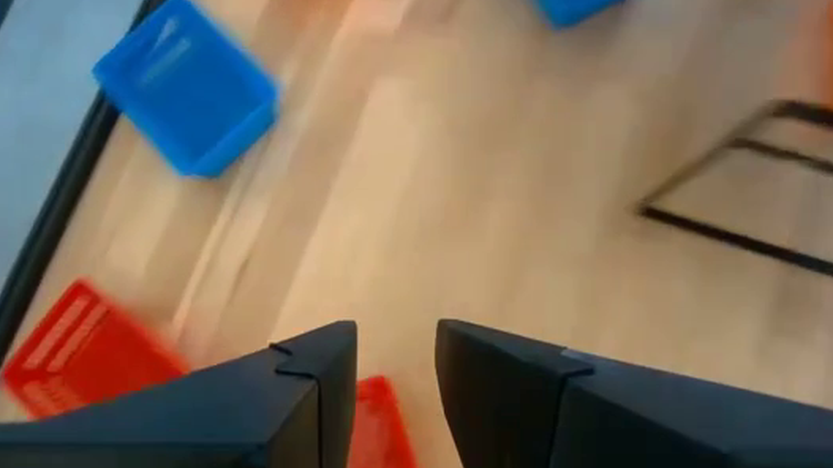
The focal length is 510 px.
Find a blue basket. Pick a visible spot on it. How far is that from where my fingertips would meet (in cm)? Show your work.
Where the fingertips would meet: pixel (394, 354), depth ≈ 11.0 cm
Blue basket: pixel (179, 76), depth ≈ 50.1 cm
Ahead = object depth − fingertip depth = 50.1 − 11.0 = 39.1 cm
Right of the fingertips ≈ -17.5 cm
Down from the fingertips ≈ -20.4 cm
Total distance = √(ahead² + right² + down²) = √(39.1² + (-17.5)² + (-20.4)²) = 47.4 cm
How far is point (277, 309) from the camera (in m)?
0.448
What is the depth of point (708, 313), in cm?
41.3
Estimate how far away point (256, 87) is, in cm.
46.5
